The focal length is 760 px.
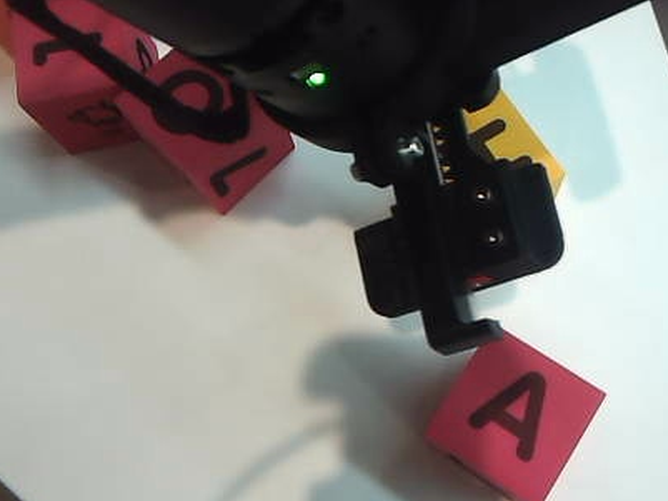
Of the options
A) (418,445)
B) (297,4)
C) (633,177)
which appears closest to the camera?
(297,4)

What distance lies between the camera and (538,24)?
17.5cm

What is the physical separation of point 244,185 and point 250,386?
9.4 centimetres

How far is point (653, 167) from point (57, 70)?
276 mm

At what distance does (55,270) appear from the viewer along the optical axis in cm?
37.5

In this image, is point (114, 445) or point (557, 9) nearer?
point (557, 9)

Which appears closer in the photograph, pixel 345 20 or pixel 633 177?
pixel 345 20

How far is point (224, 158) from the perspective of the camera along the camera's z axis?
338mm

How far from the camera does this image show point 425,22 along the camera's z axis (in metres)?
0.17

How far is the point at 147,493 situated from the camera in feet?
1.10

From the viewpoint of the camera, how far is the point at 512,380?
0.28m

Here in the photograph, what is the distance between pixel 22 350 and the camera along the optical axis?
1.196 feet

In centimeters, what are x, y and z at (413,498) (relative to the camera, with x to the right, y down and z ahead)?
(3.4, 10.7, 32.1)

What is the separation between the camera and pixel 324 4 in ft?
0.49

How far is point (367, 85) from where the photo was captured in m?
0.18

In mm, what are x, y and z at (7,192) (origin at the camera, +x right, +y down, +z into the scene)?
(-159, -28, 392)

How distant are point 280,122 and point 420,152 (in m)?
0.04

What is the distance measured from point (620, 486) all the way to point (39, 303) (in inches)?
10.89

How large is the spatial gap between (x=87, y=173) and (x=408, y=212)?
0.787 ft

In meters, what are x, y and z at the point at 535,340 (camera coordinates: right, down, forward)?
(0.091, 0.041, 0.335)

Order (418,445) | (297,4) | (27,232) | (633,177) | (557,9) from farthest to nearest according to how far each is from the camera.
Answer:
1. (27,232)
2. (633,177)
3. (418,445)
4. (557,9)
5. (297,4)

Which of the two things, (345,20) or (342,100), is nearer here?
(345,20)

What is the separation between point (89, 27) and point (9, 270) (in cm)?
12.0
